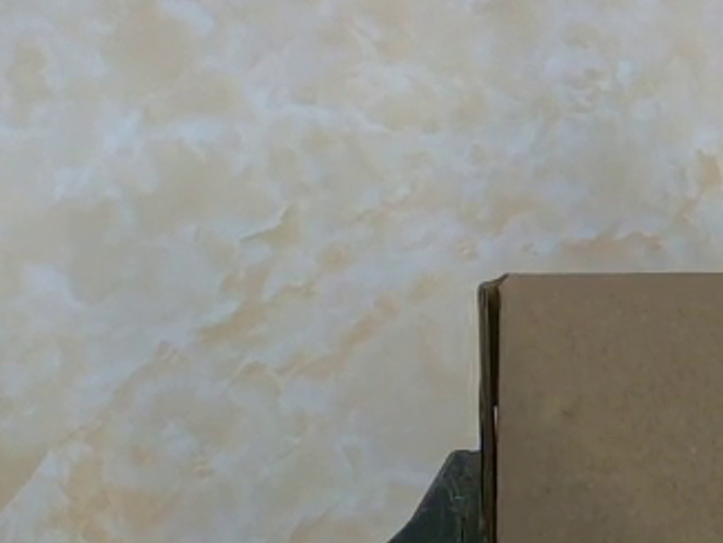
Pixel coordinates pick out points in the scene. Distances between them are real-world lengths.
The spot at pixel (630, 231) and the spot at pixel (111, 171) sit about 23.5 centimetres from each other.
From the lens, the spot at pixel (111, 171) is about 39.1 centimetres away.
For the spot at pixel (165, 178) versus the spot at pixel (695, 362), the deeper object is the spot at pixel (165, 178).
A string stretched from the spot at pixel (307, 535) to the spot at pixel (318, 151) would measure 16.9 centimetres.
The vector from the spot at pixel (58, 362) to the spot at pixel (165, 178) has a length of 8.9 centimetres.
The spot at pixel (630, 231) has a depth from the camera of 41.0 centimetres.
